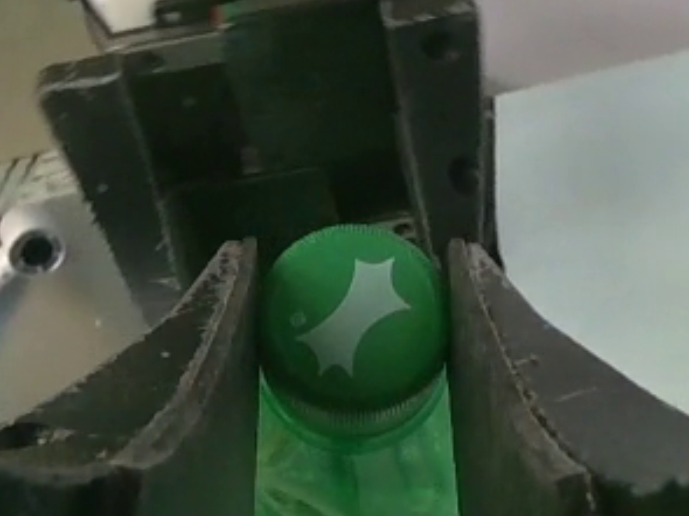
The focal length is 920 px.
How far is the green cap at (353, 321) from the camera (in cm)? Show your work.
Real size ~ 3.3 cm
Endpoints: (353, 227), (353, 433)
Apparent size = 433 - 227 = 206 px
Depth = focal length * real size / apparent size = 920 * 3.3 / 206 = 14.7 cm
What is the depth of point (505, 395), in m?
0.09
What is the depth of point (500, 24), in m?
0.85
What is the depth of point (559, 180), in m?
0.72
